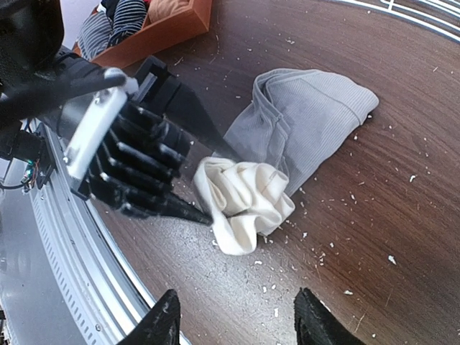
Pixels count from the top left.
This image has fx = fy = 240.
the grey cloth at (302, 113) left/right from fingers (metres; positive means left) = -0.062
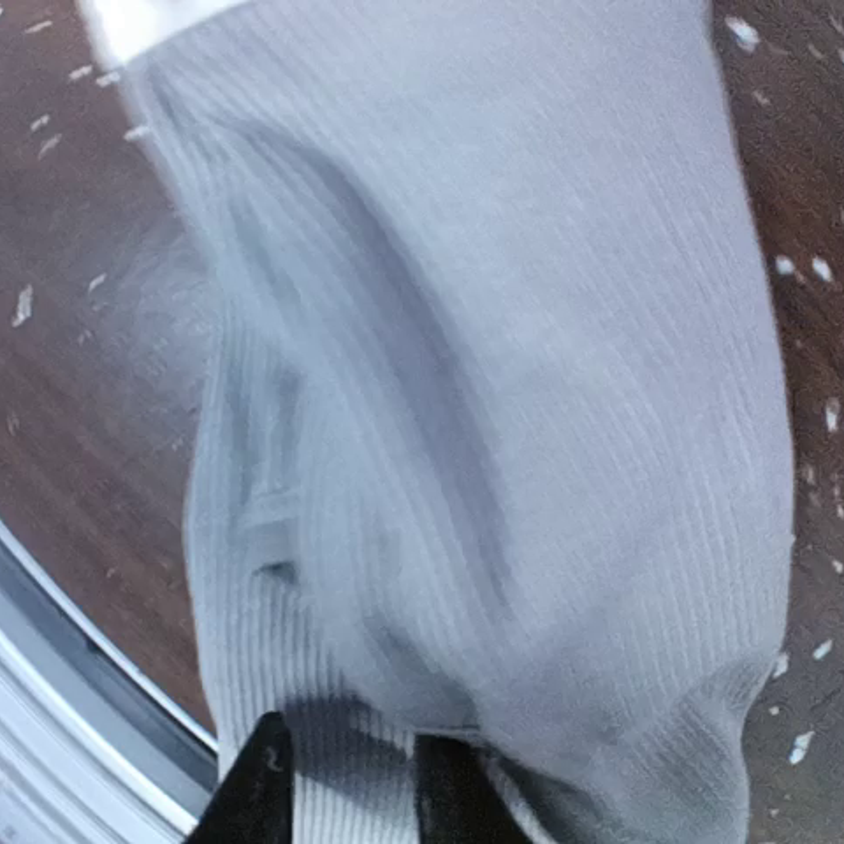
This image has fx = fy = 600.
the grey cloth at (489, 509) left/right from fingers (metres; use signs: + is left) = -0.016
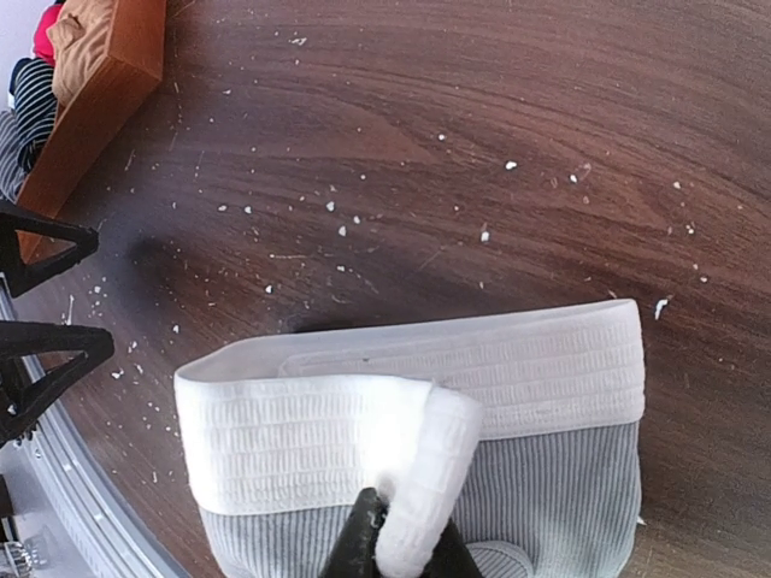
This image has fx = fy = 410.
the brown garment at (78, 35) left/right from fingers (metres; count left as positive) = 0.237
